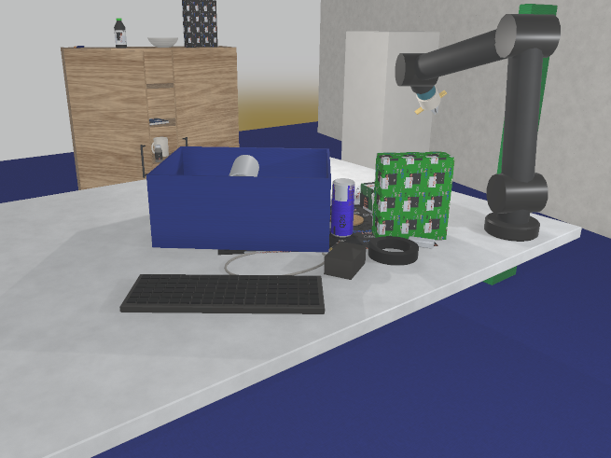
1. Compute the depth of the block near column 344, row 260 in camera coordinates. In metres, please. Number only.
1.069
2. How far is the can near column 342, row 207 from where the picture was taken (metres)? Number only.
1.261
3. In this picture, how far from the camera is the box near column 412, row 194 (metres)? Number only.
1.234
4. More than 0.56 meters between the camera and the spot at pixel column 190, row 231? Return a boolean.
True
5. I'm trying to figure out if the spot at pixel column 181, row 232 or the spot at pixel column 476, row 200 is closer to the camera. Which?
spot at pixel column 181, row 232
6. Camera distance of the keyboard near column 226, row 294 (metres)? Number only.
0.974
